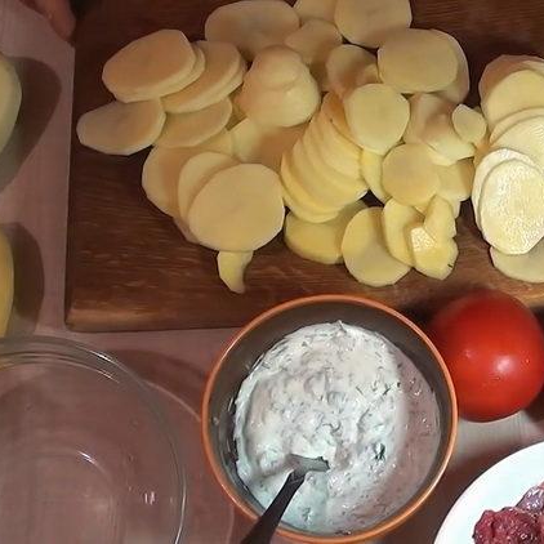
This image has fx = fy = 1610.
Does the peeled potato at x=239, y=209 fit in 7.9 cm of space side to side?
(A) Yes (B) No
A
Could you tell me whether the white creamy sauce would fit into a gap 26 cm wide?
(A) No (B) Yes
B
Where along the depth axis is the white creamy sauce, counting from the camera?
(A) 89.1 cm (B) 44.1 cm
A
